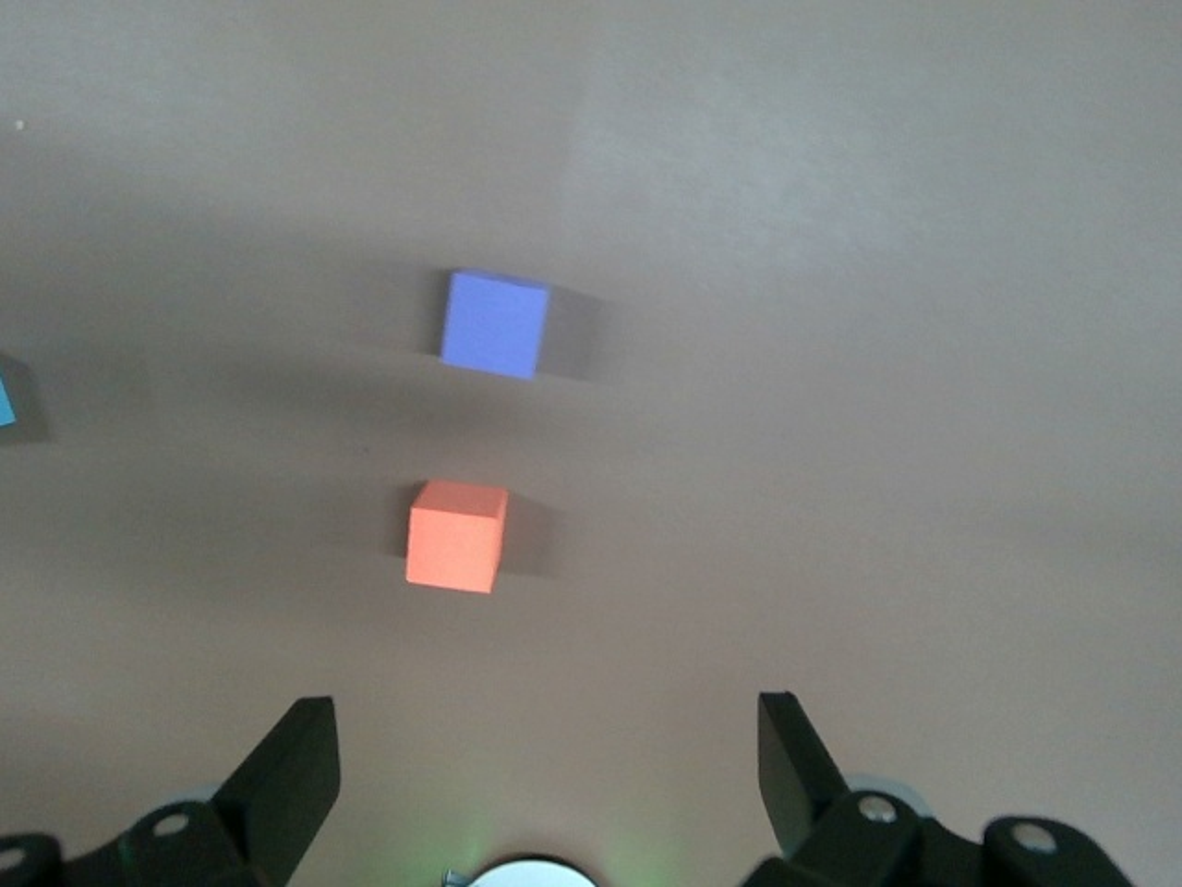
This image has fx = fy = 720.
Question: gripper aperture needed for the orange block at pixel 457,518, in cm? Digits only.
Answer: 6.6

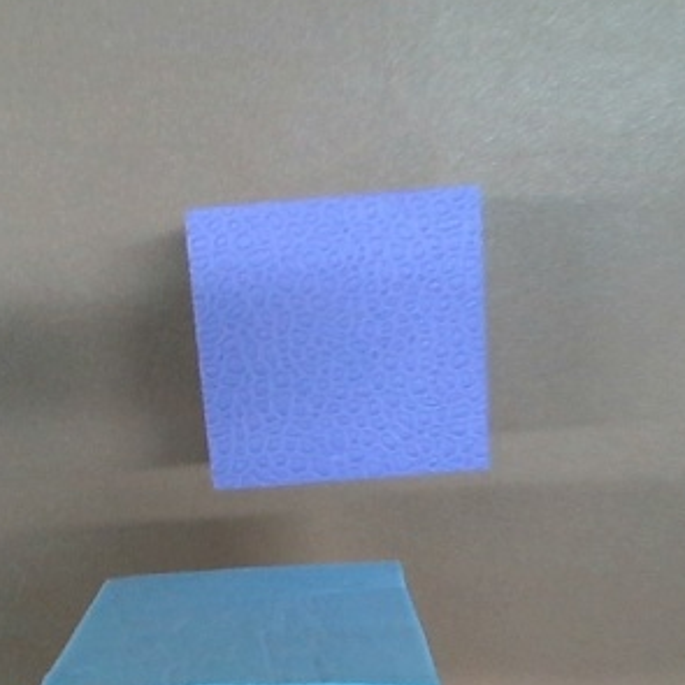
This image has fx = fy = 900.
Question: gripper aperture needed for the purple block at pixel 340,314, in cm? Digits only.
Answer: 5.7

